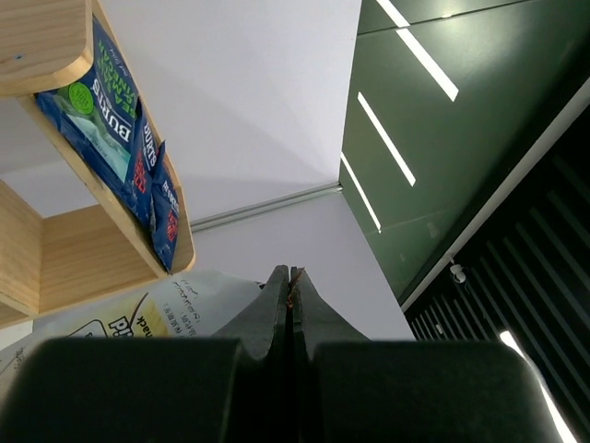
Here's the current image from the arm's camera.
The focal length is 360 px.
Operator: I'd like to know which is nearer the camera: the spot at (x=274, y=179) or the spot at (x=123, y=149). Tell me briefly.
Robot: the spot at (x=123, y=149)
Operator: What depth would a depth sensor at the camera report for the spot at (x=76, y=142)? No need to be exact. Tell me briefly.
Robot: 36 cm, roughly.
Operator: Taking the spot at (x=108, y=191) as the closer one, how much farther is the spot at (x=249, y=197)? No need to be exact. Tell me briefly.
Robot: That's about 67 cm.
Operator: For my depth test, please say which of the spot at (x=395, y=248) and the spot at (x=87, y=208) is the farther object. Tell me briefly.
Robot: My answer is the spot at (x=395, y=248).
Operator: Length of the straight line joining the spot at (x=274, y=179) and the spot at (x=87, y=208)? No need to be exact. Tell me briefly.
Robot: approx 52 cm
